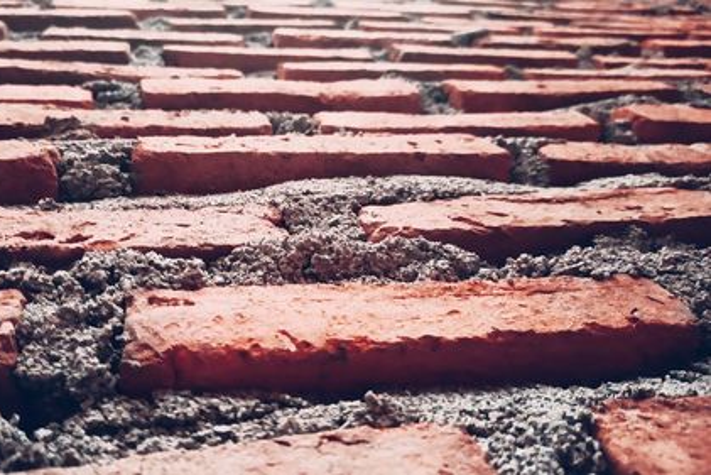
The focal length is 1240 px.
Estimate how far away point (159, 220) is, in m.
0.512
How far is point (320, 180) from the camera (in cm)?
55.6
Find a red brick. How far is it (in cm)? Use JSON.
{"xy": [399, 333], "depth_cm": 45.5}
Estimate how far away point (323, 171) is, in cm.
56.1
